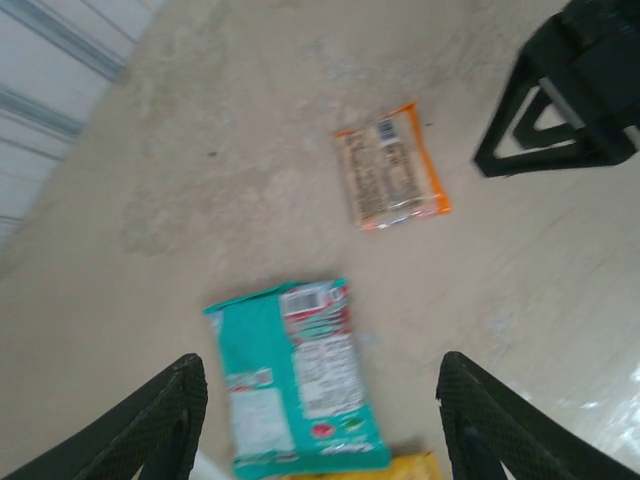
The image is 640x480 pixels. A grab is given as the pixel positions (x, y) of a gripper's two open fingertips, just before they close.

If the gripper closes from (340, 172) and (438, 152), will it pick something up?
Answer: Yes

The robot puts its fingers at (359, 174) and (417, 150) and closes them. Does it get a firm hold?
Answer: No

